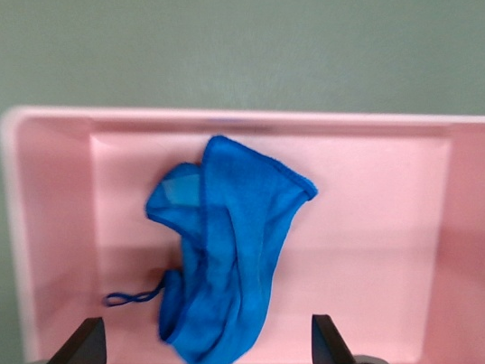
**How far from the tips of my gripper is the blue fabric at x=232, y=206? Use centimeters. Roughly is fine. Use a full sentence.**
Measured at the fingertips, my distance to the blue fabric at x=232, y=206 is 11cm.

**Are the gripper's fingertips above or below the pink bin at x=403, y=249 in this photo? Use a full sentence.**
In the photo, the gripper's fingertips are below the pink bin at x=403, y=249.

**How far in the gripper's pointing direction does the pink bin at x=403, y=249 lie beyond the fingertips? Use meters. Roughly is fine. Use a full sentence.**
The fingertips would come level with the pink bin at x=403, y=249 after a forward move of 0.14m.

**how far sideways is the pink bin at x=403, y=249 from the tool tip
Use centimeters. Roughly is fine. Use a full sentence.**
The TCP must translate sideways to align with the pink bin at x=403, y=249, by 16cm right.

